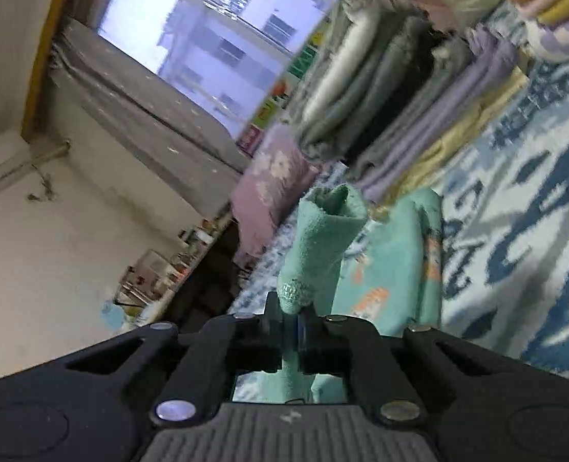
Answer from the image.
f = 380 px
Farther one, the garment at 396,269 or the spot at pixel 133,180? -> The more distant is the spot at pixel 133,180.
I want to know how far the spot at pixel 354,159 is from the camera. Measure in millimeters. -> I'd say 504 millimeters.
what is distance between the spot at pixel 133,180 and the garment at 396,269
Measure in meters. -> approx 2.402 meters
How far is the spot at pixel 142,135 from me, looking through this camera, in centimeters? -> The camera is 216.2 centimeters from the spot at pixel 142,135.
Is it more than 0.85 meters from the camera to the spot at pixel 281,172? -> yes
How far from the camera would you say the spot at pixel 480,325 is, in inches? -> 8.0 inches or so.
